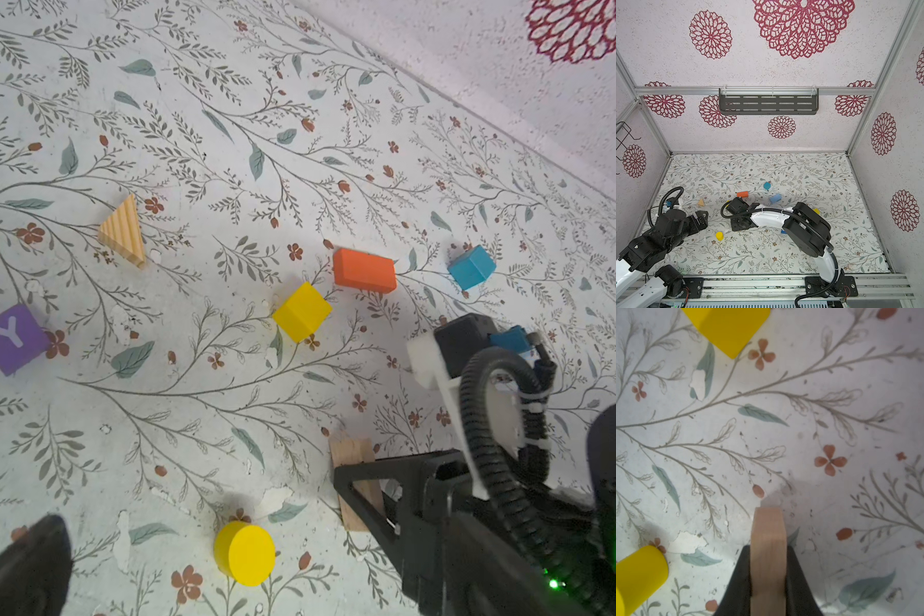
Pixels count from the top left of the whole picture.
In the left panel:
Along the tool's pointing axis, how far past the tip is the striped tan wedge seen at (123, 231), in cm? -> about 21.9 cm
Point the gripper at the yellow cylinder seen at (245, 553): going by the camera picture, up or down? -> down
In this wrist-cam shot, should you move up or down to point straight at the striped tan wedge seen at (123, 231)? -> up
Sideways, where's the teal cube seen at (470, 266) compared to the fingertips, in cm? -> 22.6 cm right
does the gripper's pointing line pass within 3 cm of the yellow cube seen at (303, 312)
(yes/no) -> no
how far ahead along the gripper direction is the yellow cylinder seen at (245, 553)
[cm] -> about 8.7 cm
